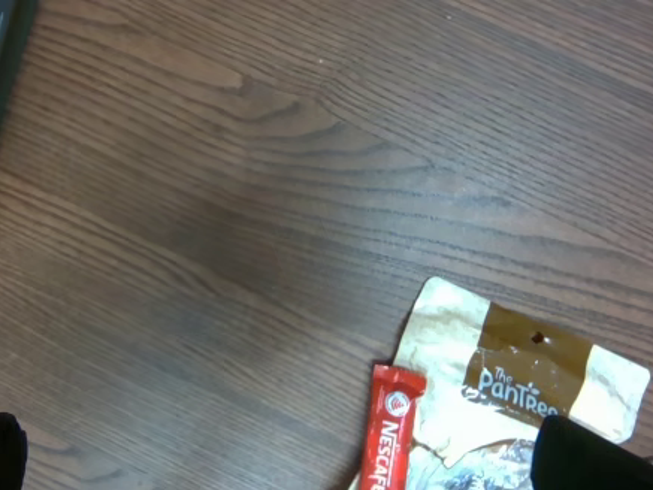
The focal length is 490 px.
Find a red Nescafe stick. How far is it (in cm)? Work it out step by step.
Location: (399, 383)
Edge pixels: (364, 450), (407, 456)
Size in the image = sqrt((407 - 364)^2 + (456 - 450)^2) = 43 px
Real size: about 2.7 cm
Depth = focal length * real size / size in the image = 490 * 2.7 / 43 = 30.8 cm
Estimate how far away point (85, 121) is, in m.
0.32
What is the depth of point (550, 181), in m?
0.30
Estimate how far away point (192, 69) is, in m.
0.31
